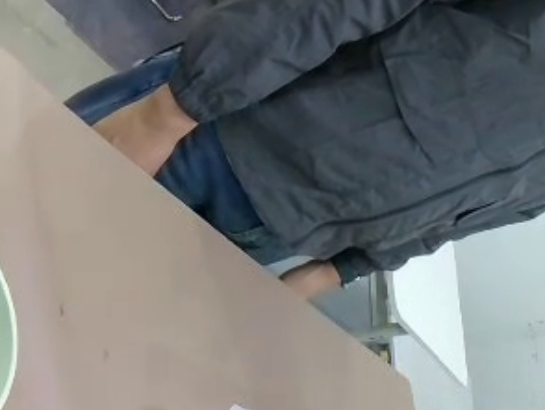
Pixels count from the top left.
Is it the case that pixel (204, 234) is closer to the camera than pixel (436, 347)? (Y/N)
Y

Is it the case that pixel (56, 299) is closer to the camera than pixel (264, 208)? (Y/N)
Y

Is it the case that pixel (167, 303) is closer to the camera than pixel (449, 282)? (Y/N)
Y

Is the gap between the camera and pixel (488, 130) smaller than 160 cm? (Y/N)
Y

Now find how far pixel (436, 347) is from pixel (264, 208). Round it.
86 cm

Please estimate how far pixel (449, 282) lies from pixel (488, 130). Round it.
111 cm

